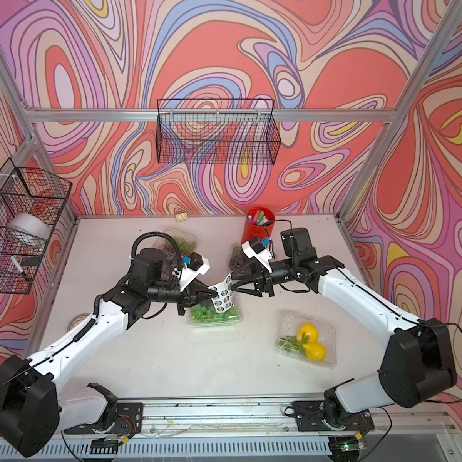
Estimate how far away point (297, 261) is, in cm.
65.8
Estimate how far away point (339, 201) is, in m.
1.218
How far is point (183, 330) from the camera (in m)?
0.912
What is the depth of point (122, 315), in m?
0.546
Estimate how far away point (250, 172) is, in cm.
111.2
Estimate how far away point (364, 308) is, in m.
0.507
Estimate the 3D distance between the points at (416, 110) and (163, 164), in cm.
83.2
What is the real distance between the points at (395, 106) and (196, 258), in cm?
83.4
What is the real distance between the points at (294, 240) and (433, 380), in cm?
34.9
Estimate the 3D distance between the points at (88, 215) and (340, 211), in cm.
111.5
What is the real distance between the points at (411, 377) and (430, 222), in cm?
56.1
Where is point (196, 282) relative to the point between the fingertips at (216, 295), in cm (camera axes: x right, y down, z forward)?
-5.3, -3.6, -2.9
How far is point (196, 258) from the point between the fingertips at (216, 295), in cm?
14.4
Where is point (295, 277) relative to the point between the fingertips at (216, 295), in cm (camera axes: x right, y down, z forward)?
18.2, -5.3, -4.8
